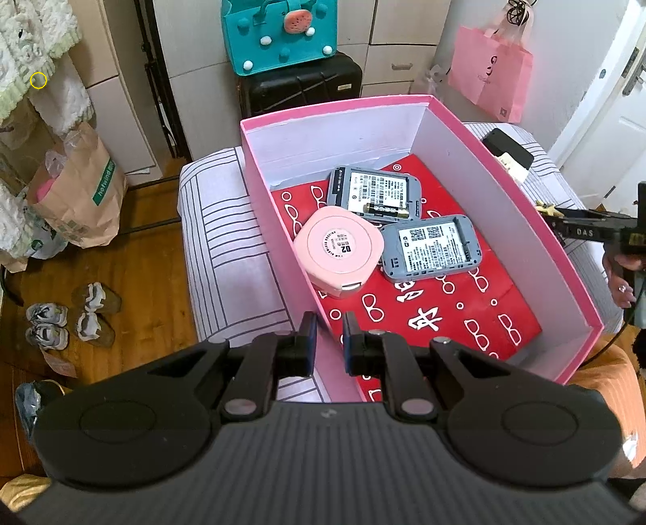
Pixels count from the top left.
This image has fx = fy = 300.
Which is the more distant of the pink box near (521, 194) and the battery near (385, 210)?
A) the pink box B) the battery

B) the battery

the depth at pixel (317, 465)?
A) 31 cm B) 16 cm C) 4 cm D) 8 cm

C) 4 cm

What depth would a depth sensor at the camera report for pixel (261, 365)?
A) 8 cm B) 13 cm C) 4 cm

A) 8 cm

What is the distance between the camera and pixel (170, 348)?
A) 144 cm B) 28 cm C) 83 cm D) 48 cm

C) 83 cm

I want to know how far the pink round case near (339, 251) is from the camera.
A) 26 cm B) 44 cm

A) 26 cm

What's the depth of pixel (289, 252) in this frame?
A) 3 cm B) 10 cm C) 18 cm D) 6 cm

C) 18 cm

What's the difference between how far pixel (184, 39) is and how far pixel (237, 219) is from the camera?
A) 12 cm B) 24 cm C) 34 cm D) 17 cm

C) 34 cm

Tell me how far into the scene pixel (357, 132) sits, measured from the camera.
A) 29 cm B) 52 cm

A) 29 cm

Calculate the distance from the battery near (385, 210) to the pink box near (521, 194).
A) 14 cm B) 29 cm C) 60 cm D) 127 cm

A) 14 cm

